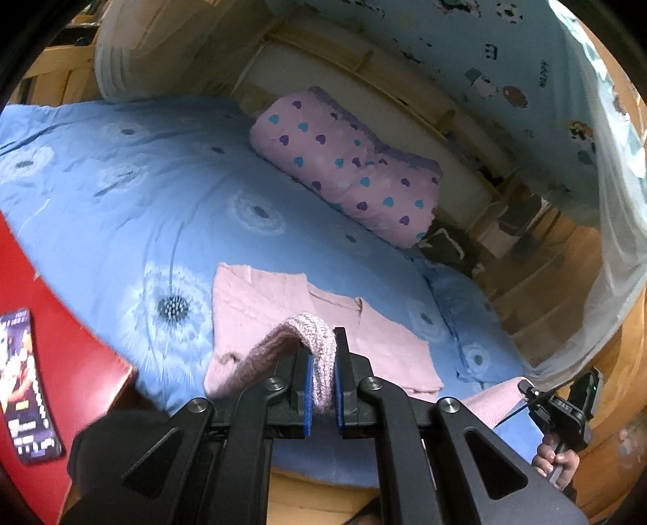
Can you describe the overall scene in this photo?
A black gripper reaches over a bed with blue floral bedding and holds part of a pink garment. A patterned pillow lies near the head of the wooden bed, and sheer netting hangs around it. A red surface with a phone-like object is on the left, and a hand holding a black device is at the lower right.
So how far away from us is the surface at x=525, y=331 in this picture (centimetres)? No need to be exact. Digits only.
79
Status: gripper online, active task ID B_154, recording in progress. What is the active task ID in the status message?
B_154
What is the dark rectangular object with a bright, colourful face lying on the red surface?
It looks like a smartphone
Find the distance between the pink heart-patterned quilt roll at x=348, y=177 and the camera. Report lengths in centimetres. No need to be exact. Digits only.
92
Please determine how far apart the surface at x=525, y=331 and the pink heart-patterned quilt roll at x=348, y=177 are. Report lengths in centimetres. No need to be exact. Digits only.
101
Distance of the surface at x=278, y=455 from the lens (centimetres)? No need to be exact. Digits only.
24
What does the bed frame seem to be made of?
Wood
